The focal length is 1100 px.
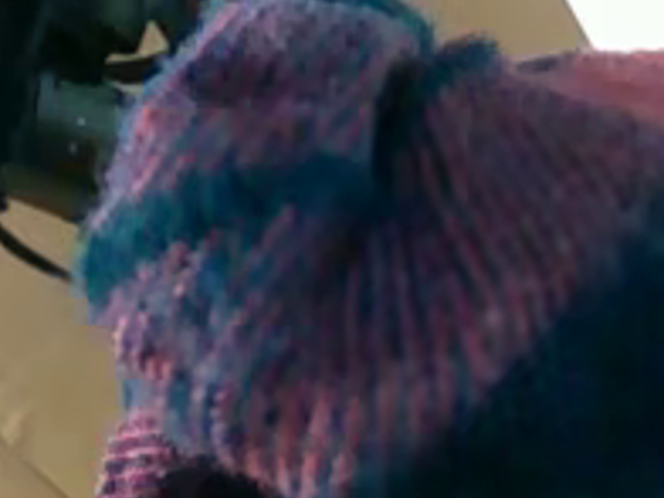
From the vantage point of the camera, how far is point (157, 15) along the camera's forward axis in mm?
445

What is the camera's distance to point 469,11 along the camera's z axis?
924 mm

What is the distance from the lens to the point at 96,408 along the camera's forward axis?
3.130 feet

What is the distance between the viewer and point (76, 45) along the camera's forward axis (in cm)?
40.4

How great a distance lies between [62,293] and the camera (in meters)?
0.925

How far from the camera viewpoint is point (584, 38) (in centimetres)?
96.0

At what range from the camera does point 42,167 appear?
1.295 ft

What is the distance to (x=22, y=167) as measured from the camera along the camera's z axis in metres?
0.393

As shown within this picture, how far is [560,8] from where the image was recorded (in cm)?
94.2
